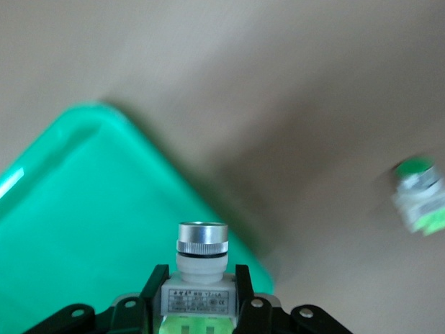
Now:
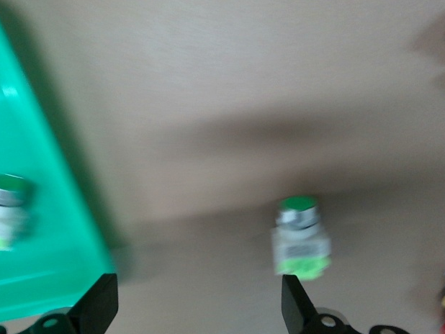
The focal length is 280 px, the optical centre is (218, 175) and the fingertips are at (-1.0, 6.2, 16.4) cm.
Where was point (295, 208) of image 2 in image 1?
[416, 171]
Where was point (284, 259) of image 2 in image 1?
[419, 217]
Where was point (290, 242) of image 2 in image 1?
[420, 202]
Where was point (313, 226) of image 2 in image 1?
[437, 182]
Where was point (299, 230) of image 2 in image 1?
[425, 189]
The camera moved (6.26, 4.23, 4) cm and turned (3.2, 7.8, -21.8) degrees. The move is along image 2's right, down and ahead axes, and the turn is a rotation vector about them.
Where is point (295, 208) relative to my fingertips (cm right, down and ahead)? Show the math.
Match in image 1: (416, 171)
Lens distortion: small
With the camera's turn undone = (416, 171) rotated by (-3.2, -7.8, 21.8) degrees = (351, 248)
Disparity in x = 351 − 295 = 56 px
Pixels from centre = 351 − 218 = 133 px
Depth = (focal length × move right − pixels from centre × move ahead) / disparity = (280 × 6.26 − 133 × 4) / 56 = (1752.8 − 532) / 56 = 1220.8 / 56 = 21.8 cm
Right of the camera = (x − centre x) × depth / focal length = (295 − 218) × 21.8 / 280 = 6.0 cm
Down from the camera = (y − centre y) × depth / focal length = (208 − 175) × 21.8 / 280 = 2.6 cm
Offset = (right, down, depth) − fingertips = (6.0, 2.6, 21.8) − (-1.0, 6.2, 16.4) = (7.0, -3.6, 5.4) cm
Between the fingers? no
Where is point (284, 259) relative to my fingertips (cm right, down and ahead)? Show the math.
Match in image 1: (419, 217)
Lens distortion: small
With the camera's turn undone = (419, 217) rotated by (-3.2, -7.8, 21.8) degrees = (340, 290)
Disparity in x = 340 − 284 = 56 px
Pixels from centre = 340 − 218 = 122 px
Depth = (focal length × move right − pixels from centre × move ahead) / disparity = (280 × 6.26 − 122 × 4) / 56 = (1752.8 − 488) / 56 = 1264.8 / 56 = 22.6 cm
Right of the camera = (x − centre x) × depth / focal length = (284 − 218) × 22.6 / 280 = 5.3 cm
Down from the camera = (y − centre y) × depth / focal length = (259 − 175) × 22.6 / 280 = 6.8 cm
Offset = (right, down, depth) − fingertips = (5.3, 6.8, 22.6) − (-1.0, 6.2, 16.4) = (6.3, 0.6, 6.2) cm
Between the fingers? no
